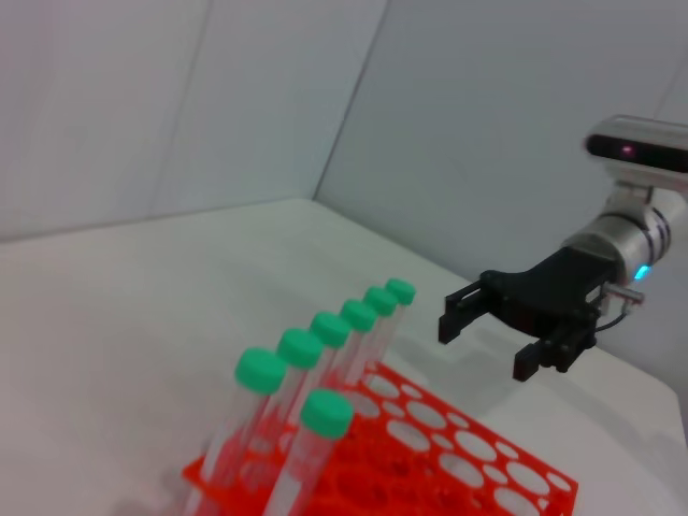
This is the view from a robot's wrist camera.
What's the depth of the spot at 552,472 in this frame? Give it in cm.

42.2 cm

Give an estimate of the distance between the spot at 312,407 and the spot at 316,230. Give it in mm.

606 mm

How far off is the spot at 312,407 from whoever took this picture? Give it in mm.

265 mm

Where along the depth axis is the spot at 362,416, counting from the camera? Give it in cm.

41.2 cm

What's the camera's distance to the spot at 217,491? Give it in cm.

29.3 cm

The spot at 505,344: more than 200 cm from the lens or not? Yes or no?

No

